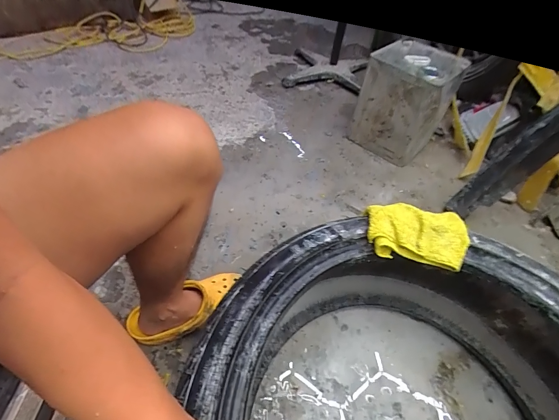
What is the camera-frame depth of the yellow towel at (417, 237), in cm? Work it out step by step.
Edge pixels: (368, 225), (470, 244)
Real size across the view ≈ 17.8 cm
Size in the image = √((470 - 368)² + (244 - 225)²) = 104 px
Focal length ≈ 310 px
Depth = focal length · real size / size in the image = 310 · 17.8 / 104 = 53.1 cm
